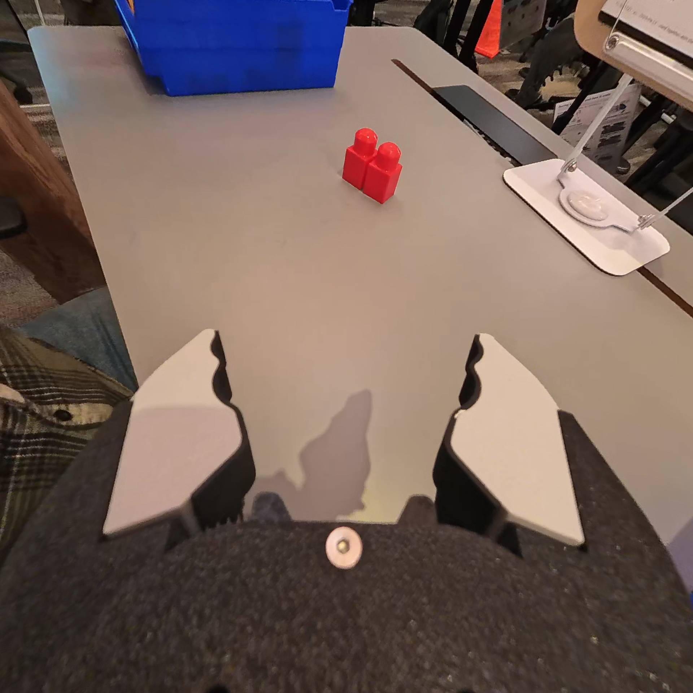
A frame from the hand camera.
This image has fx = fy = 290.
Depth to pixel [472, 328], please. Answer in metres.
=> ~0.302 metres.
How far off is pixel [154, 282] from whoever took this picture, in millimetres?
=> ~270 millimetres.
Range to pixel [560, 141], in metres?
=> ~0.537 metres.
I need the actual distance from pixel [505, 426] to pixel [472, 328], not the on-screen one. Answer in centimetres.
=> ~24.5 centimetres.
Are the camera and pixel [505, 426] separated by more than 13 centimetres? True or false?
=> False.
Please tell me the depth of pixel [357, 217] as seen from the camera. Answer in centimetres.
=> ~35.4 centimetres.
